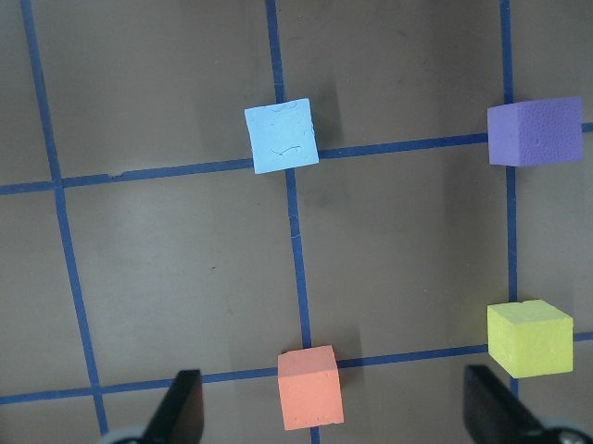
Q: If the orange block at (309, 387) drifted to the right in the image and the purple block at (535, 133) didn't move, would the two get closer horizontally?
A: Yes
Q: Tap the orange block at (309, 387) on its right side, camera view. Does the orange block at (309, 387) end up farther or closer, relative to the purple block at (535, 133)?
A: Farther
Q: If this picture were rotated 90 degrees counterclockwise, which of the yellow block at (529, 339) or the purple block at (535, 133) would be further left?
A: The purple block
